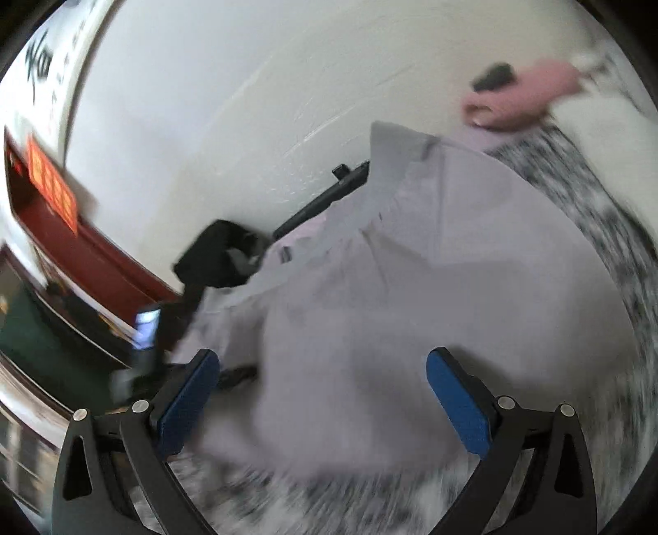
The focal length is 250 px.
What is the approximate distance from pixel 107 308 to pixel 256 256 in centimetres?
159.8

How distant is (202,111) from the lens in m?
0.411

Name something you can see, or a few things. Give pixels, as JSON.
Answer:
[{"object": "black hanger", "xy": [324, 197]}]

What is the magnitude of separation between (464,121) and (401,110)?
12.0cm

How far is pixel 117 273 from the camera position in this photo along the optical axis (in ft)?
4.518

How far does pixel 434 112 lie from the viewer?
354 mm

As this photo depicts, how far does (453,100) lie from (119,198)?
3.156ft

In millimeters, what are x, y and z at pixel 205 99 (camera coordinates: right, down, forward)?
(-246, -373, 390)

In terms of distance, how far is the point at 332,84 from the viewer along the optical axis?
355mm

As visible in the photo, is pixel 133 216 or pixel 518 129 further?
pixel 133 216

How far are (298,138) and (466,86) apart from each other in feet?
1.129

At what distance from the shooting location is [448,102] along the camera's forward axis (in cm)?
33.2

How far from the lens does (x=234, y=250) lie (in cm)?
54.1

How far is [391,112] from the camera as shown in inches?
14.85

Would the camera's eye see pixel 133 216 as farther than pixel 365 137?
Yes

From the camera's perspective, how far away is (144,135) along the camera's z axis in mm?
451

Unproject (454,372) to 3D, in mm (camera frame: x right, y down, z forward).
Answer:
(52, 38, 87)

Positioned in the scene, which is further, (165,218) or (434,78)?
(165,218)
